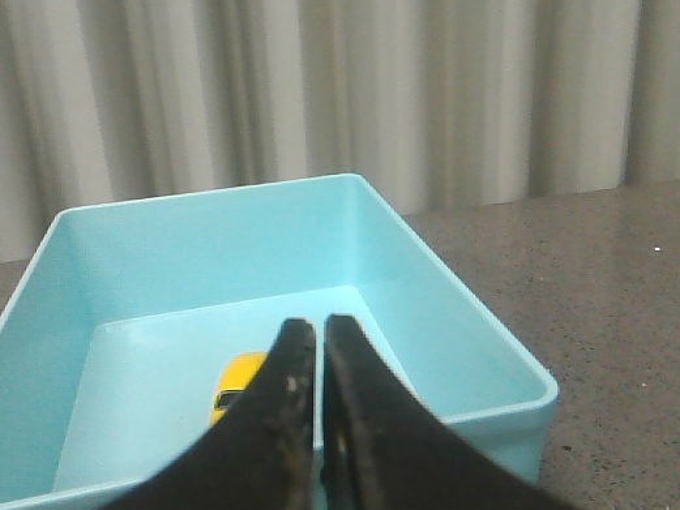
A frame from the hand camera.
Q: Which is the more distant of the box @ (x=490, y=330) and pixel (x=651, y=451)?
A: pixel (x=651, y=451)
Q: I need the actual distance from the box @ (x=490, y=330) to pixel (x=651, y=451), not the on-screen one. No need to be exact.
A: about 15 centimeters
Q: Depth to pixel (x=509, y=285), please. No need to be exact.
A: about 58 centimeters
Q: From the camera, how far is pixel (x=358, y=93)? No need to be exact.
A: about 71 centimeters
Q: At what distance from the camera does pixel (x=444, y=268) appear? No need to be exact.
A: about 36 centimeters
Q: Between pixel (x=86, y=363) and pixel (x=444, y=268), how far is it? No need to be exact.
A: about 28 centimeters
Q: Report the depth difference of pixel (x=86, y=363) with respect to pixel (x=319, y=433). No need to be exact.
A: about 22 centimeters
